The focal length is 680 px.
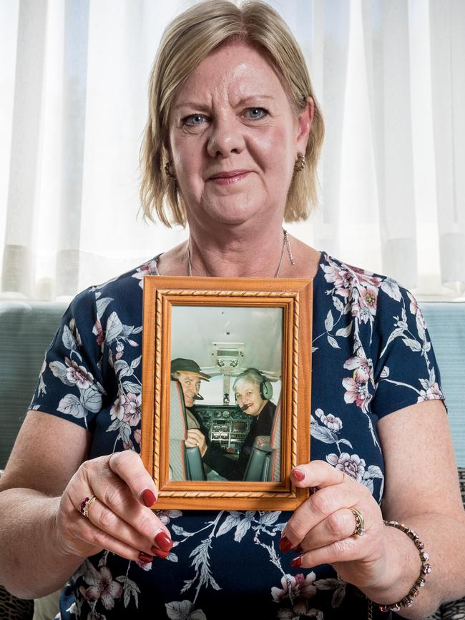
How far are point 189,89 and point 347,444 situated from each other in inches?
24.5

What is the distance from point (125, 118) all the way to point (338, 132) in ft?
2.14

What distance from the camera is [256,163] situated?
110 cm

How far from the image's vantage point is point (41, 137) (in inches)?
84.4

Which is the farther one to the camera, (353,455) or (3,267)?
(3,267)

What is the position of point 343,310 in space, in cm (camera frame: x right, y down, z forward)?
(19, 0, 114)

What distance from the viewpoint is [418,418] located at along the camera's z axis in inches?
42.2

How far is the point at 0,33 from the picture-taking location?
7.09 ft

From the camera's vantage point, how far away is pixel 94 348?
1.16 metres

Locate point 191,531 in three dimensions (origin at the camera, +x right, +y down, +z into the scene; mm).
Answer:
(-61, 327, 1006)

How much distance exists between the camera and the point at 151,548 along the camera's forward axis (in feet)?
2.52

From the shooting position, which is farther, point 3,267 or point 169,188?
point 3,267

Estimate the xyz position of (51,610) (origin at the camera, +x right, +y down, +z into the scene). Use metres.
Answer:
(-0.34, 0.56, 1.28)

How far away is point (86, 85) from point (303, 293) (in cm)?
160

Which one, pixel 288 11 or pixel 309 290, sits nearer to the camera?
pixel 309 290

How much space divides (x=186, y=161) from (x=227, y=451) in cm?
54

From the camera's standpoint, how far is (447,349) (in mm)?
1449

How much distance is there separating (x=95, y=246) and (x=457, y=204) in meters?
1.09

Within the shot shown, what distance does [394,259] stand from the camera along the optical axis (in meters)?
2.00

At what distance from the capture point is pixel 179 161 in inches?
45.3

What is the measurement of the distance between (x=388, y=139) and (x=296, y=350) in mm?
1391

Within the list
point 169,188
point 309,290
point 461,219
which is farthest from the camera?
point 461,219

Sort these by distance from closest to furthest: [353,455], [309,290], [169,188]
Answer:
1. [309,290]
2. [353,455]
3. [169,188]
